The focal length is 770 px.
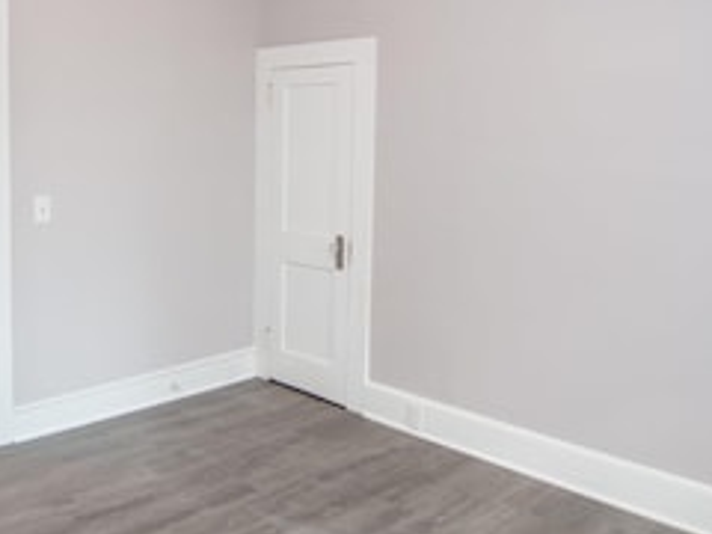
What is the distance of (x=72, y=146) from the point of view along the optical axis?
12.1 ft

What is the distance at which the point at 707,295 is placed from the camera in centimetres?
309

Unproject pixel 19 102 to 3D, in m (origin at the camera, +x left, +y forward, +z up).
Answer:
(1.61, 3.43, 0.79)

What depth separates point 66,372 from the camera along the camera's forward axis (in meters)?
3.82

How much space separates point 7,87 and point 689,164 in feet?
9.66

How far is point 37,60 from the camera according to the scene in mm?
3460

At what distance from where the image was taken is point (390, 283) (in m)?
4.06

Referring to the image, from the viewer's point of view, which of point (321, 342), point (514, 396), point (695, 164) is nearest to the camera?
point (695, 164)

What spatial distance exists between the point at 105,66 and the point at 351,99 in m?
1.31

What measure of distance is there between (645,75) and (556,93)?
372 mm

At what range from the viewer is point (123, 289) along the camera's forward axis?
158 inches

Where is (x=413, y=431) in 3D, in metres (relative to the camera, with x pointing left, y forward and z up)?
(-0.26, 4.00, -0.81)

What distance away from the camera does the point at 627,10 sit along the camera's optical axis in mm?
3134

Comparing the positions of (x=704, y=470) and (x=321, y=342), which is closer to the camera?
(x=704, y=470)

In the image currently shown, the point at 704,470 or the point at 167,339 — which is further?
the point at 167,339

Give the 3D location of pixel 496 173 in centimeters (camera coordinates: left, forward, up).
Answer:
(-62, 358, 44)

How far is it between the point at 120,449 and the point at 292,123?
6.58ft

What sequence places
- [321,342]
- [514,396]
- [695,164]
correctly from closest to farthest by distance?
[695,164] → [514,396] → [321,342]

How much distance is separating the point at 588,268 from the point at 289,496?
5.18 feet

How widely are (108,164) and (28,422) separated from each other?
1341mm

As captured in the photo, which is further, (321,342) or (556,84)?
(321,342)

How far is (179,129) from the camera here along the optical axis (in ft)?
13.6

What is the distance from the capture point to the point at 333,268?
14.0 ft
